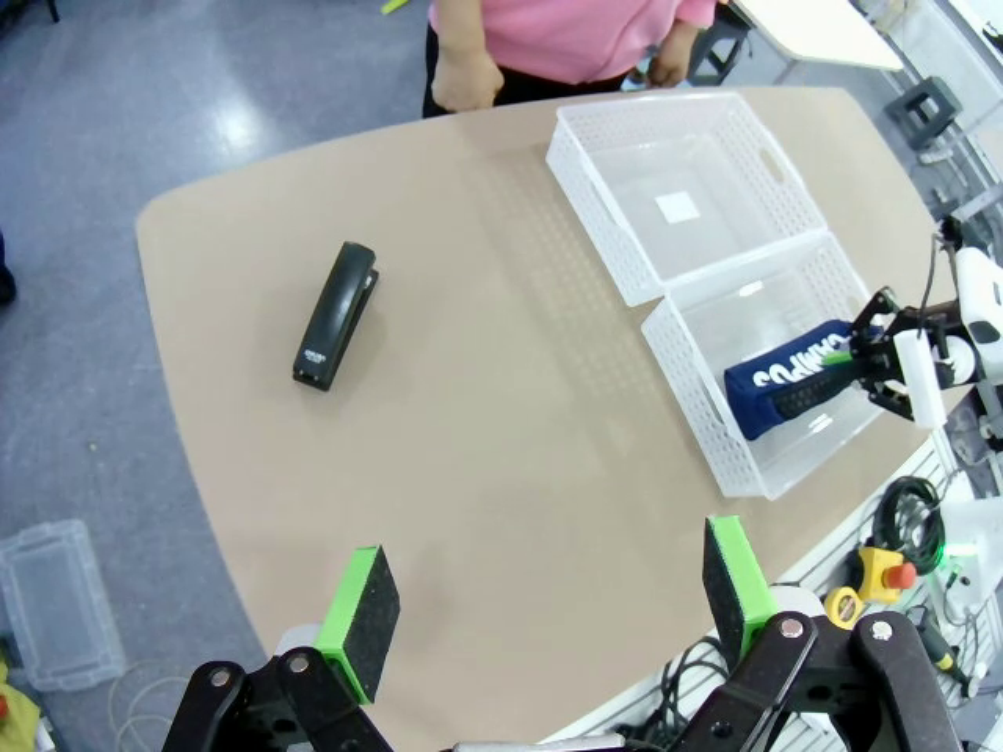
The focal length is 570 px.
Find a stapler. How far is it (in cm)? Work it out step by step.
Location: (336, 314)
Edge pixels: (305, 383), (366, 247)
Size in pixels = √((366 - 305)² + (383 - 247)²) = 149 px
Physical size ≈ 12.0 cm
Depth = focal length · physical size / size in pixels = 570 · 12.0 / 149 = 45.9 cm
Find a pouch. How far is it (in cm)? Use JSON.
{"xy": [785, 376], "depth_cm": 49.7}
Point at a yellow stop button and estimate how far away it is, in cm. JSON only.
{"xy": [878, 578], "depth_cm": 64.9}
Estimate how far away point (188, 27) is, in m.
1.595
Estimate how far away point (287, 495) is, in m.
0.428
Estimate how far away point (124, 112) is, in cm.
143.0
